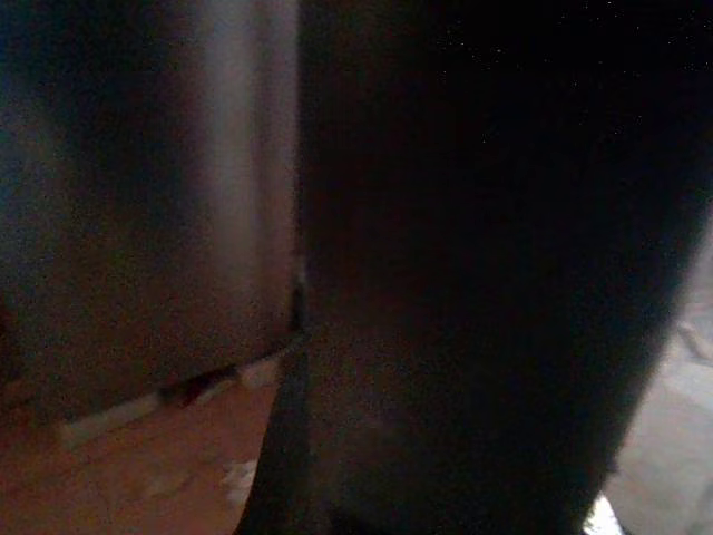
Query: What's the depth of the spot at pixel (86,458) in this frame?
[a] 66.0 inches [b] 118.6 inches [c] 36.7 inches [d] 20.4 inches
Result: c
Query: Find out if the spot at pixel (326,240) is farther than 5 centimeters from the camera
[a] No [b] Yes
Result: b
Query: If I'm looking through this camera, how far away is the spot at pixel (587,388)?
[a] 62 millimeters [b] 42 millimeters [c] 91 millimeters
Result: a
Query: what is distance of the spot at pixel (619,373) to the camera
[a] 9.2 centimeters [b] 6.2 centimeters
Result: b
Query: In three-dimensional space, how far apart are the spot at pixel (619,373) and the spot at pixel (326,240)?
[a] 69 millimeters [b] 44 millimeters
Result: b
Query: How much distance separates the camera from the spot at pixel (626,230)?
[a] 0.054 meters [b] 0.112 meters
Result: a
